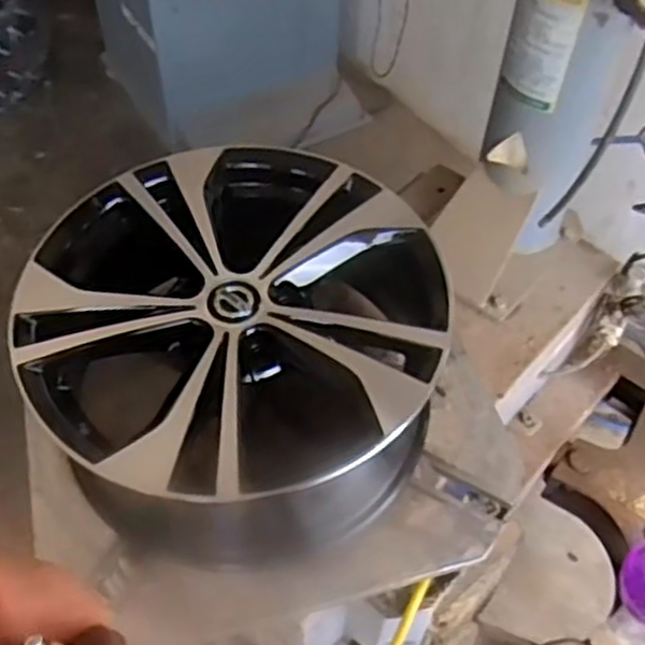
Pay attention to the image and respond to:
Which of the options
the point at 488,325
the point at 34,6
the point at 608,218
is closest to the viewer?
the point at 488,325

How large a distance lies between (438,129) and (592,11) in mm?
1360

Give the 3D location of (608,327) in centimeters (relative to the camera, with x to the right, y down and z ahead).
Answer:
(46.6, 0.8, 125.3)

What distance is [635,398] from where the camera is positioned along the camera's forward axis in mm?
1373

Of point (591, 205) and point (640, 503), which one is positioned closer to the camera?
point (640, 503)

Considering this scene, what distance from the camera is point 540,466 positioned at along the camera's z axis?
1.261 meters

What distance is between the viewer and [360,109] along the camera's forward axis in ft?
7.443

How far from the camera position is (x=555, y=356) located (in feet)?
4.167

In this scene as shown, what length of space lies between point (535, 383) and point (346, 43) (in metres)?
1.359

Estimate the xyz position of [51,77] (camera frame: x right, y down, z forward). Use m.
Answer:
(-0.842, -0.758, 2.364)

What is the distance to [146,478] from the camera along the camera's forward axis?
2.085 ft

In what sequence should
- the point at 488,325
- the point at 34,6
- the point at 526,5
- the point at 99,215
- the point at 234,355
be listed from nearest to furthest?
the point at 234,355
the point at 99,215
the point at 526,5
the point at 488,325
the point at 34,6

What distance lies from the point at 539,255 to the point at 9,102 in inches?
67.59

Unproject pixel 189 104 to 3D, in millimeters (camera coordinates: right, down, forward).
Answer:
(-351, -575, 2021)

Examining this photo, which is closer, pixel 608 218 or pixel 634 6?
pixel 634 6

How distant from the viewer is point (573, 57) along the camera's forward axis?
1.027 m

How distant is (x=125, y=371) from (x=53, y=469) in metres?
0.173

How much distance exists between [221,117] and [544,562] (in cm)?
134.9

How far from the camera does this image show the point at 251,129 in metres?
2.071

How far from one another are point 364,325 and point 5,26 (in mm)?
1886

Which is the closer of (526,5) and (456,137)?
(526,5)

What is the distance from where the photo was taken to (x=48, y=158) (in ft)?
7.138

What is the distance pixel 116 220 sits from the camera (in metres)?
0.834
